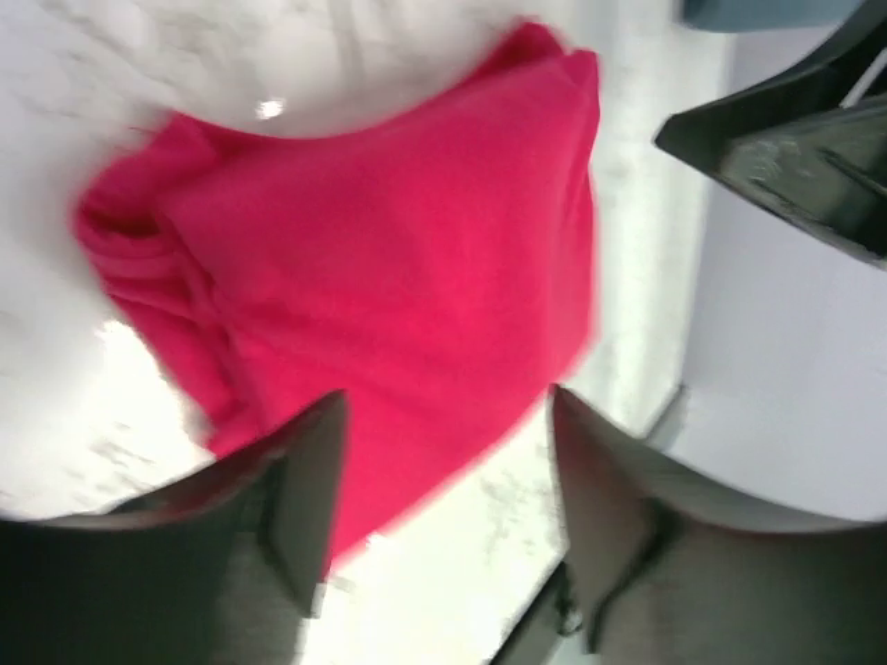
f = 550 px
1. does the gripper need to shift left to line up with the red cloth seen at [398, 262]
yes
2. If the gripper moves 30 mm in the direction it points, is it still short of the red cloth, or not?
yes
